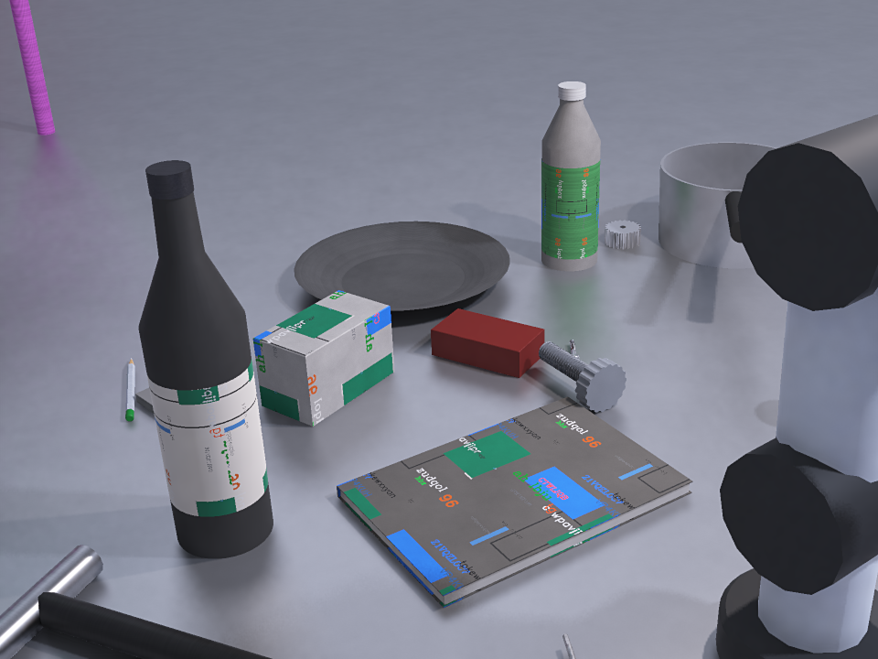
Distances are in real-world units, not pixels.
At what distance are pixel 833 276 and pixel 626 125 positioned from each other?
1232mm

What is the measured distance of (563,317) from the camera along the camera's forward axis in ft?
3.914

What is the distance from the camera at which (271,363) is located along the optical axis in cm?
102.0

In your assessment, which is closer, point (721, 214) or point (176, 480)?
point (176, 480)

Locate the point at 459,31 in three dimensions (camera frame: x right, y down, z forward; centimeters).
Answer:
(4.4, -63.2, 238.3)

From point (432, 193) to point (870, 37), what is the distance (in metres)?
1.151

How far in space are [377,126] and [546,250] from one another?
60.8 centimetres

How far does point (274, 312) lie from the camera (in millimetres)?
1230

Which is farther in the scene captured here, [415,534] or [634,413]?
[634,413]

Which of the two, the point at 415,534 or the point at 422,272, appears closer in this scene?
the point at 415,534

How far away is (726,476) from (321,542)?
13.20 inches

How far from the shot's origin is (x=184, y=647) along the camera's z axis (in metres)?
0.741

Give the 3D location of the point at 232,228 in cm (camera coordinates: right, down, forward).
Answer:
(-26.7, -13.1, 145.2)

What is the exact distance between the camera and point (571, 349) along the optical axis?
111.8 centimetres

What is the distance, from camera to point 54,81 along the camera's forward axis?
7.043 feet

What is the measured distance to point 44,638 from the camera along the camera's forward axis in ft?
2.589

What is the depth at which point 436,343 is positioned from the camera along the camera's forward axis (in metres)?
1.120
